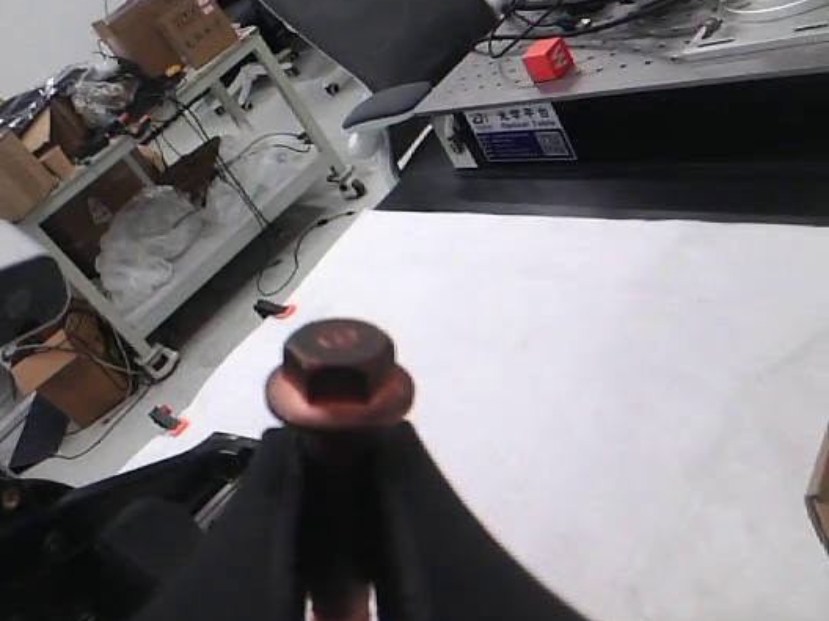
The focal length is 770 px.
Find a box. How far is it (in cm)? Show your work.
Position in the image: (66, 377)
Edge pixels: (35, 353), (107, 411)
Span in the image = √((107 − 35)² + (411 − 353)²) = 92 px
Physical span ≈ 28.8 cm
Distance from the camera = focal length × physical span ÷ span in the image = 770 × 28.8 ÷ 92 = 241.0 cm
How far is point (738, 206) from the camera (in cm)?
56.3
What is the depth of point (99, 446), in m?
2.27
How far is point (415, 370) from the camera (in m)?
0.61
